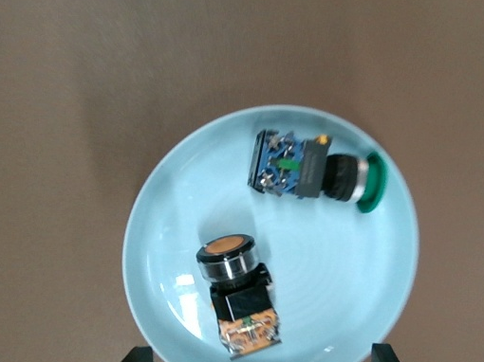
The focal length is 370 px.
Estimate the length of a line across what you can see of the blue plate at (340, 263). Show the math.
Real size ~ 18.5 cm
Edge pixels: (163, 359), (378, 144)
Size in pixels = sqrt((378 - 163)**2 + (359 - 144)**2) = 304 px
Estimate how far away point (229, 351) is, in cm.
22.6
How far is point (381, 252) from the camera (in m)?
0.261
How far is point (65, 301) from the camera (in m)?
0.215
